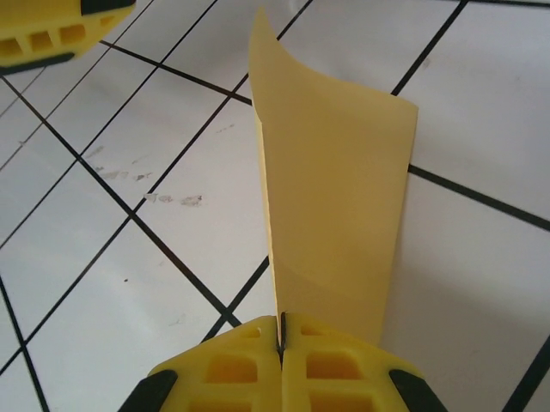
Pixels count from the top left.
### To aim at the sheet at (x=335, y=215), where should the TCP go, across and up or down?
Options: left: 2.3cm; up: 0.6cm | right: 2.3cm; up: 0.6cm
right: 2.3cm; up: 0.6cm

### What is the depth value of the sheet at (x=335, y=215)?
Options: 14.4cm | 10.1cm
14.4cm

